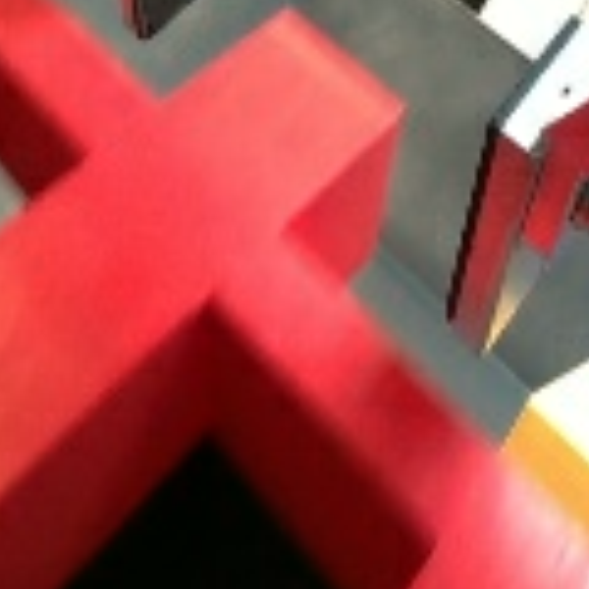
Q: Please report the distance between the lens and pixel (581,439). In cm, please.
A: 24.5 centimeters
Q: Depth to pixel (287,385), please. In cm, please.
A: 11.1 centimeters
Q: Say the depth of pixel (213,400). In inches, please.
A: 5.0 inches
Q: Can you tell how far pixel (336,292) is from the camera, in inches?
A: 4.7 inches
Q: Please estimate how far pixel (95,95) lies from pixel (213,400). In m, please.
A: 0.046 meters
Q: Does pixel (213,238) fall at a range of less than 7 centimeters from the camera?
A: No
